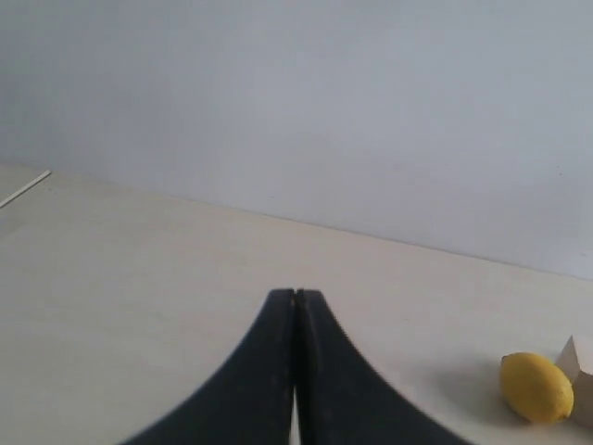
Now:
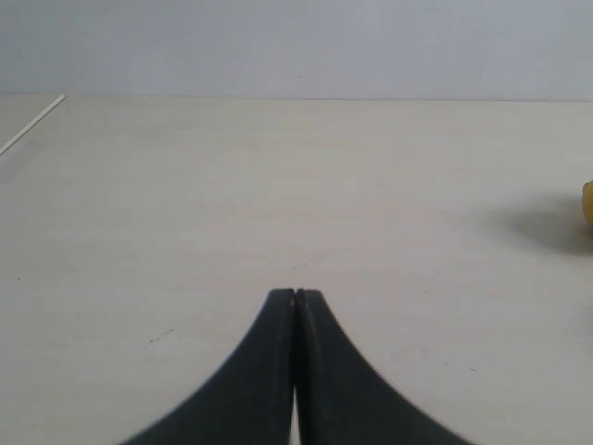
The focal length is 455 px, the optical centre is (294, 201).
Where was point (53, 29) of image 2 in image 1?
[58, 114]
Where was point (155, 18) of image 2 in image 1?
[156, 124]
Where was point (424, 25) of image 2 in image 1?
[389, 178]
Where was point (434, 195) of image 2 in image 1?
[375, 339]
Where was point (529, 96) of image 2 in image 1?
[471, 252]
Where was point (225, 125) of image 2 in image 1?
[199, 231]
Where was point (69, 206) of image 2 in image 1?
[34, 294]
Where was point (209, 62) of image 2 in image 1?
[196, 169]
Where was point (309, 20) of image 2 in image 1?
[291, 154]
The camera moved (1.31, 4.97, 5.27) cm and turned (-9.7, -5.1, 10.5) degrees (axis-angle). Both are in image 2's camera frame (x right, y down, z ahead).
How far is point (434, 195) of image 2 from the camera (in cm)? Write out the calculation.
Same point in image 1: (375, 339)
Lens distortion: small
With the camera's turn undone = (375, 339) rotated by (9.7, 5.1, -10.5) degrees = (431, 240)
Parallax in y = 240 − 195 = 45 px
Pixels from centre = 240 − 201 = 39 px
Depth = (focal length × move down − pixels from centre × move ahead) ÷ parallax = (455 × 4.97 − 39 × 5.27) ÷ 45 = (2261.35 − 205.53) ÷ 45 = 2055.82 ÷ 45 = 45.7 cm
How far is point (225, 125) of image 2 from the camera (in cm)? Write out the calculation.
Same point in image 1: (199, 231)
Lens distortion: small
With the camera's turn undone = (199, 231) rotated by (9.7, 5.1, -10.5) degrees = (240, 167)
Parallax in y = 167 − 125 = 42 px
Pixels from centre = 167 − 201 = -34 px
Depth = (focal length × move down − pixels from centre × move ahead) ÷ parallax = (455 × 4.97 − (-34) × 5.27) ÷ 42 = (2261.35 − (-179.18)) ÷ 42 = 2440.53 ÷ 42 = 58.1 cm
